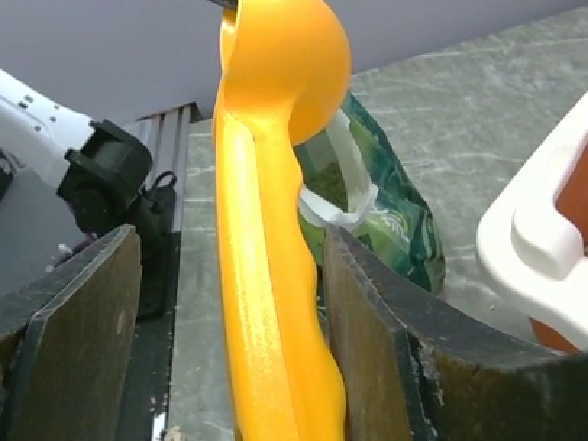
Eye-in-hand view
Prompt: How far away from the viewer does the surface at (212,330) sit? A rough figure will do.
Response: 53 cm

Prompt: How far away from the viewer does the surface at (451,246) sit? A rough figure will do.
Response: 53 cm

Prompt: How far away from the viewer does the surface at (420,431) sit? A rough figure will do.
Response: 7 cm

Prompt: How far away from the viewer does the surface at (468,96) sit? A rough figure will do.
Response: 68 cm

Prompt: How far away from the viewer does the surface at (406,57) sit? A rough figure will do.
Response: 82 cm

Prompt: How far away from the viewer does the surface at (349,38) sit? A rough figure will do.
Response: 79 cm

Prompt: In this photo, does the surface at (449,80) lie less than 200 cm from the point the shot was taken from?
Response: Yep

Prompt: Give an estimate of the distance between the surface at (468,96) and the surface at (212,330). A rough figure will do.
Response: 41 cm

